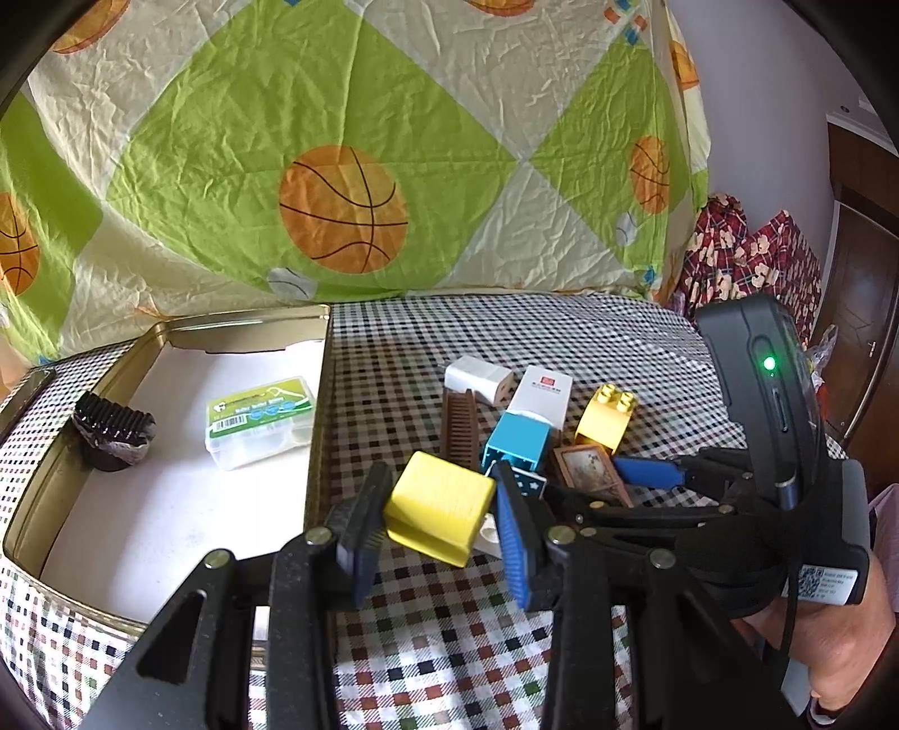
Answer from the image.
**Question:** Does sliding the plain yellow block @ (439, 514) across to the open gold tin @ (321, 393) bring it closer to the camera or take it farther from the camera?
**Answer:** farther

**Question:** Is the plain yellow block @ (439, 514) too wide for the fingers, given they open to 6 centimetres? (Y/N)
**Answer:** N

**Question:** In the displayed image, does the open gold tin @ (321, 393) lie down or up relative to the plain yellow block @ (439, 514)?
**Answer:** up

